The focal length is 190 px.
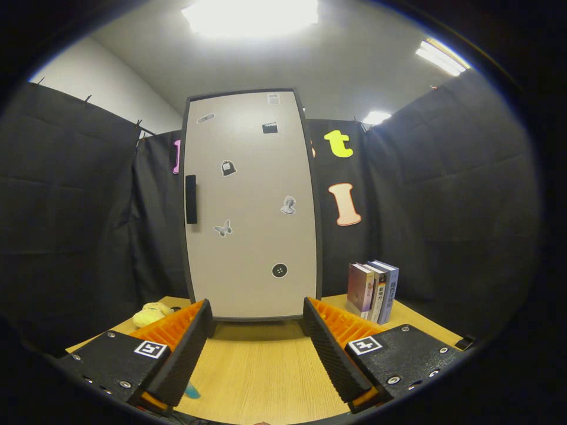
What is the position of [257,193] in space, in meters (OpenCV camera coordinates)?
(-0.065, -0.055, 0.479)

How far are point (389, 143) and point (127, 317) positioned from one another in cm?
212.4

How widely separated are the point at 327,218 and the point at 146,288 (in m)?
1.373

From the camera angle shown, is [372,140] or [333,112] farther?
[333,112]

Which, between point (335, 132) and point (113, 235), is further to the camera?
point (335, 132)

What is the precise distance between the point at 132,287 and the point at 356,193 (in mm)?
1703

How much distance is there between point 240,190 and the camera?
476 mm

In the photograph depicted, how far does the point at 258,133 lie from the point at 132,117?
201.4 cm

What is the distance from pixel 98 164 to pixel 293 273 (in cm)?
141.9

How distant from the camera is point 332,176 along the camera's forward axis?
1260 millimetres

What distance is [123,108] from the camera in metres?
1.190

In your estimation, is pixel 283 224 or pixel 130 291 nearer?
pixel 283 224

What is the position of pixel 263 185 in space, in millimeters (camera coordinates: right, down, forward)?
(-50, -80, 482)

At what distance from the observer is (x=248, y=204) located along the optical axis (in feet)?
1.558

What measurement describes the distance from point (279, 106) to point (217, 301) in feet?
2.200

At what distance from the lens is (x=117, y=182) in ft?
3.319

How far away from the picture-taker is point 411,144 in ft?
2.660

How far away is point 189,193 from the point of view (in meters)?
0.451

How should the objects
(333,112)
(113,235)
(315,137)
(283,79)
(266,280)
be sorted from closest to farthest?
(266,280), (113,235), (315,137), (283,79), (333,112)

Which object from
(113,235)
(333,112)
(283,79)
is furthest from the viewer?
(333,112)

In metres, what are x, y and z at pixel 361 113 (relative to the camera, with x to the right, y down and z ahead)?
(1.351, -1.883, 2.649)

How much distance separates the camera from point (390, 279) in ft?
1.728

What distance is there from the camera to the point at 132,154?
3.907 ft
